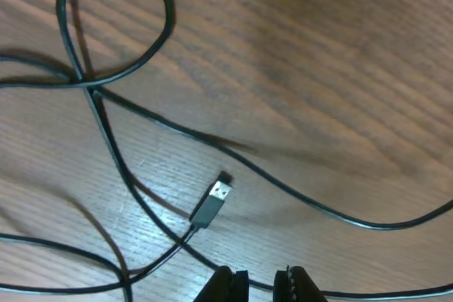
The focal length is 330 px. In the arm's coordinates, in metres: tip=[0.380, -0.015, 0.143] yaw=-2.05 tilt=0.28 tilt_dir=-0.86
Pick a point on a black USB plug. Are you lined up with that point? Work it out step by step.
Black USB plug: at (211, 202)
Going straight down, the gripper lands at: (238, 177)
Gap right in the picture ≈ -0.019 m
Gap up in the picture ≈ -0.017 m
Picture right, in the arm's axes = (cos(yaw), sin(yaw)) = (cos(-2.05), sin(-2.05)) = (-0.461, -0.887)
Picture up, in the arm's axes = (-sin(yaw), cos(yaw)) = (0.887, -0.461)
Move = gap right × picture right + gap up × picture up = -0.019 × (-0.461, -0.887) + (-0.017) × (0.887, -0.461) = (-0.006, 0.025) m
Target = tip + move = (0.380, -0.015) + (-0.006, 0.025) = (0.374, 0.010) m
Distance to move = √((-0.006)² + 0.025²) = 0.026 m
Lined up (within 0.02 m)? 0.026 ≥ 0.02, so no
